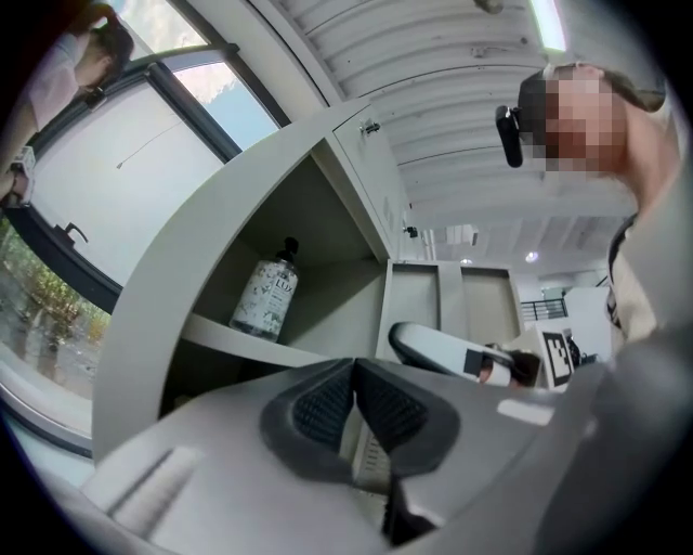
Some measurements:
Query: Need depth of the surface at (288, 280) from the camera. No need to be exact.
Result: Maybe 23 cm.
Query: Need depth of the surface at (445, 190) from the camera. No need to be exact.
Result: Maybe 142 cm.
Query: Need depth of the surface at (317, 198) from the camera. No need to be exact.
Result: Maybe 26 cm.
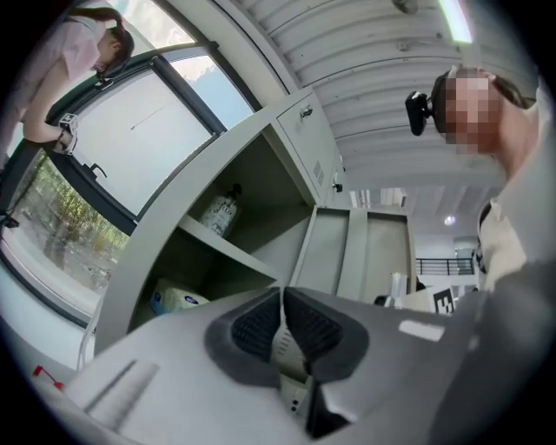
Query: Need depth of the surface at (380, 184) from the camera. No need to be exact.
Result: Maybe 142 cm.
Query: Need depth of the surface at (230, 178) from the camera. No need to be exact.
Result: Maybe 45 cm.
Query: Need depth of the surface at (260, 110) from the camera. No need to be exact.
Result: Maybe 19 cm.
